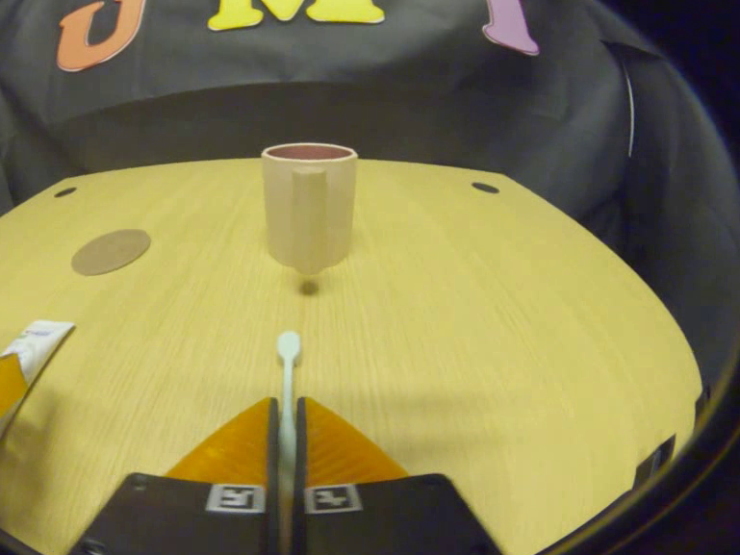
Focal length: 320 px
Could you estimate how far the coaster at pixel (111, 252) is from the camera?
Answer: Around 23.6 centimetres.
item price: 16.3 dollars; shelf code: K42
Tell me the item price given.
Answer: 16.3 dollars
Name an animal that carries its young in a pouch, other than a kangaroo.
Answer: A wombat carries its young in a pouch.
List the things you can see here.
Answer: I can see a mug, a pale toothbrush, a white tube, a flat brown disc, a gripper, a wooden table and colourful letters on a dark backdrop.
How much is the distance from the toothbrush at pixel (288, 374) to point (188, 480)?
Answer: Looks like 10.0 centimetres.
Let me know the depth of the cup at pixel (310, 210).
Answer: 19.0 centimetres or so.
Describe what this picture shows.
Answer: A gripper with orange fingers reaches over a light wooden table with a few objects on it, in front of a dark backdrop with colourful letters.
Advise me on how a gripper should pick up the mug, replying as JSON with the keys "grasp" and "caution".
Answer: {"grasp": "Close the fingers around the handle that faces the camera.", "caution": "Keep it upright and grip gently so it doesn't slip or chip."}
